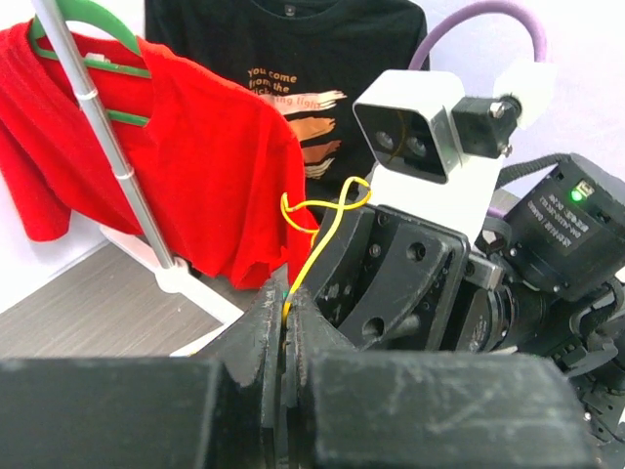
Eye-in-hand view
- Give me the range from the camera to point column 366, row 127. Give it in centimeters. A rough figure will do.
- 19 cm
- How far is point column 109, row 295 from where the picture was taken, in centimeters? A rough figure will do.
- 69 cm
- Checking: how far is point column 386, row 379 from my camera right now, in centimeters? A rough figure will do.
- 3 cm
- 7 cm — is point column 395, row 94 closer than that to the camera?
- Nope
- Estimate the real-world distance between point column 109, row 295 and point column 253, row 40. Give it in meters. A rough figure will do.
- 0.47 m
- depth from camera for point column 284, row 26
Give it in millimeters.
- 612 mm
